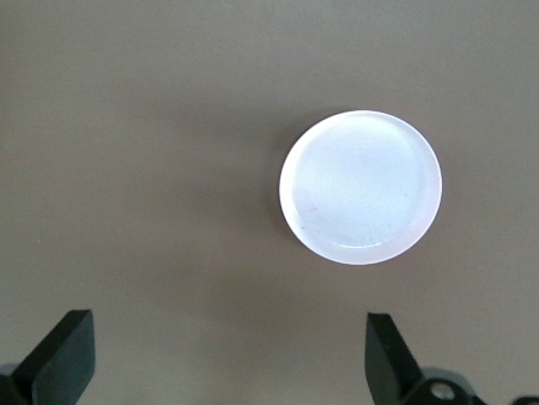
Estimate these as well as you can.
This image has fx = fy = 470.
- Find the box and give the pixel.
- Not in view.
